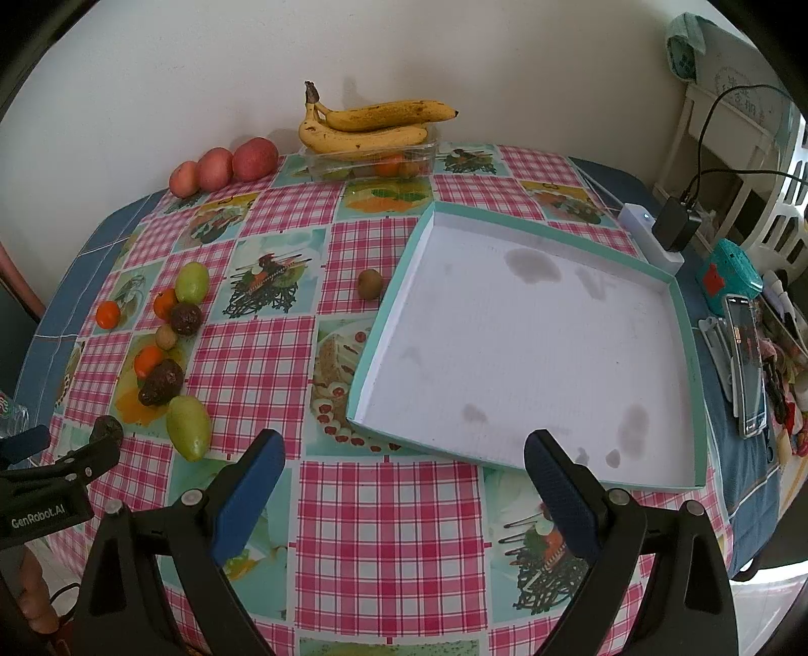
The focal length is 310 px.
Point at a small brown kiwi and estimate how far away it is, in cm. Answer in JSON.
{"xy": [370, 284], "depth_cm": 25.7}
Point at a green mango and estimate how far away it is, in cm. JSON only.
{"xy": [188, 427], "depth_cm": 17.9}
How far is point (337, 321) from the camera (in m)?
0.257
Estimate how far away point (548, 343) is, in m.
0.237
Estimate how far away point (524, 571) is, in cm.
15.1
